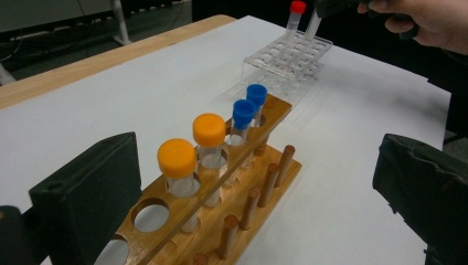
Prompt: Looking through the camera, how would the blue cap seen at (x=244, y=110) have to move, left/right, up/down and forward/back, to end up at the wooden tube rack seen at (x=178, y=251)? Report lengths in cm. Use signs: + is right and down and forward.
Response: -5.4, +11.4, +2.2

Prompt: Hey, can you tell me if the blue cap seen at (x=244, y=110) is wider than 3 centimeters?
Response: No

